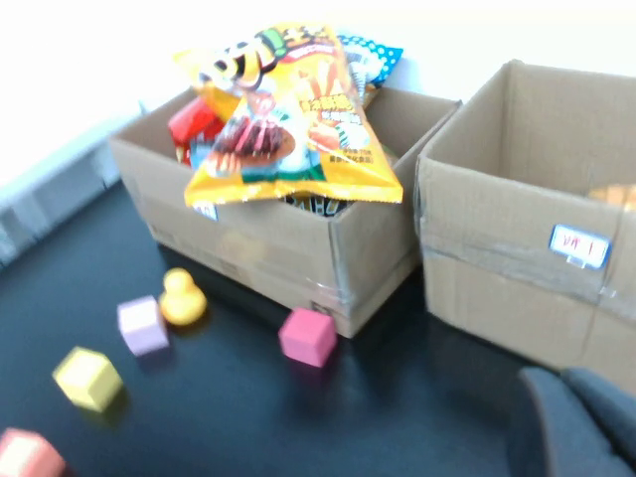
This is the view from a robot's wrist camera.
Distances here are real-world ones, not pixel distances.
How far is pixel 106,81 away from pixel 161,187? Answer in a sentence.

The estimated distance from pixel 161,187 to pixel 106,81 is 0.435m.

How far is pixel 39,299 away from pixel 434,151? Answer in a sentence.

The estimated distance from pixel 434,151 to pixel 39,299 is 0.477m.

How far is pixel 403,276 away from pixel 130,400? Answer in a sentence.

The estimated distance from pixel 130,400 to pixel 403,276 is 0.291m.

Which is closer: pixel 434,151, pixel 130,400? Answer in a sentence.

Depth-wise, of pixel 434,151 and pixel 130,400, the nearer is pixel 434,151.

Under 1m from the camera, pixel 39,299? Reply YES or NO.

YES

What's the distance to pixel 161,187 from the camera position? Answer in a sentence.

Looking through the camera, pixel 161,187 is about 0.618m away.

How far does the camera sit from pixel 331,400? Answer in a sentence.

Along the camera's viewing axis, pixel 331,400 is 0.533m out.

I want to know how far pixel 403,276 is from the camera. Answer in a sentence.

The distance from the camera to pixel 403,276 is 0.618m.

